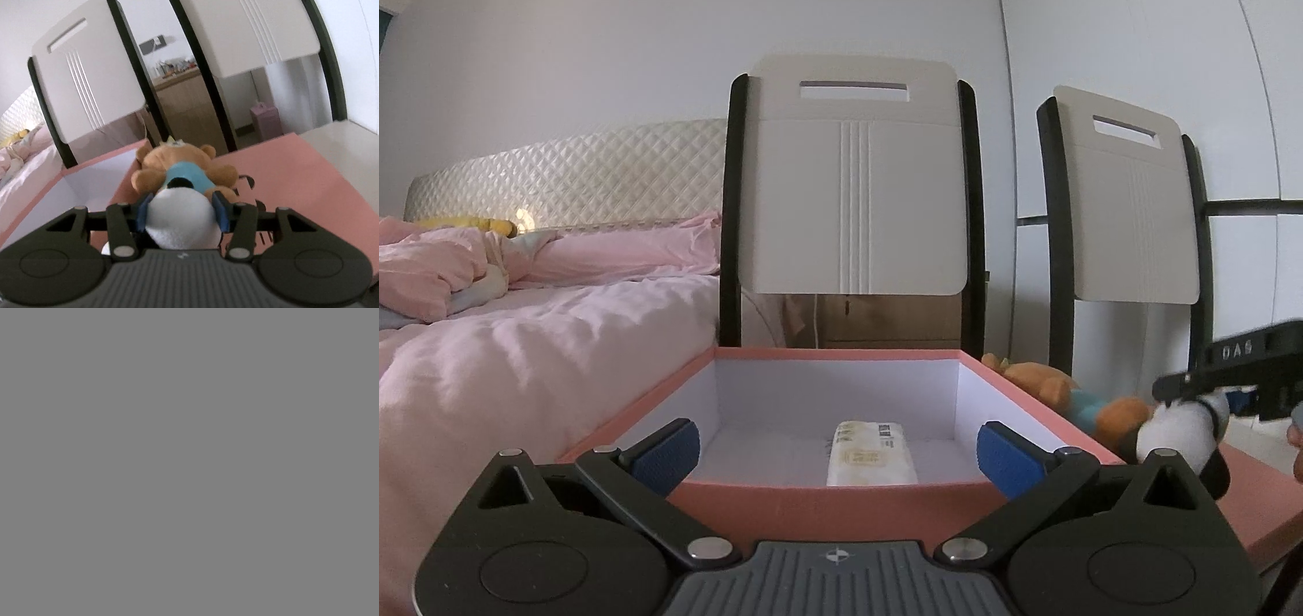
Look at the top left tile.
the small pink box at 265,119 compared to the blue shirt at 184,166, nearer: The blue shirt.
point 291,78 distance from viewpoint: 27 inches.
viewer distance to the wooden dresser at 182,93: 34 inches.
dist the pink box lid at 305,179 to the wooden dresser at 182,93: 29 inches.
lens-to-pink box lid at 305,179 distance: 10 inches.
